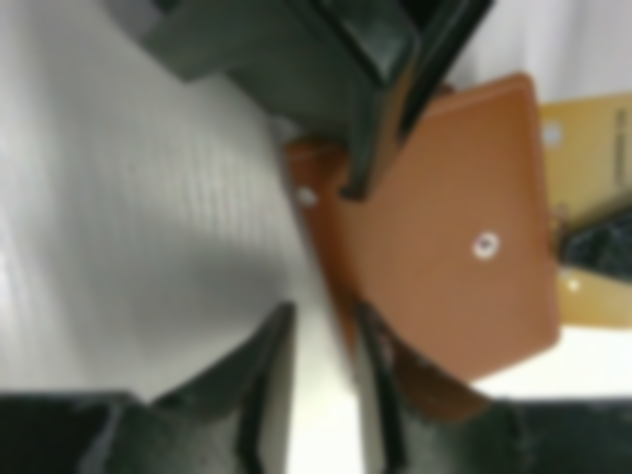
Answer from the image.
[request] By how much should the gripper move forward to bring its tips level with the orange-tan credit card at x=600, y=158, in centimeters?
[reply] 3.6 cm
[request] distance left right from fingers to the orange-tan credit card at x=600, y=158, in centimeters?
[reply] 9.0 cm to the right
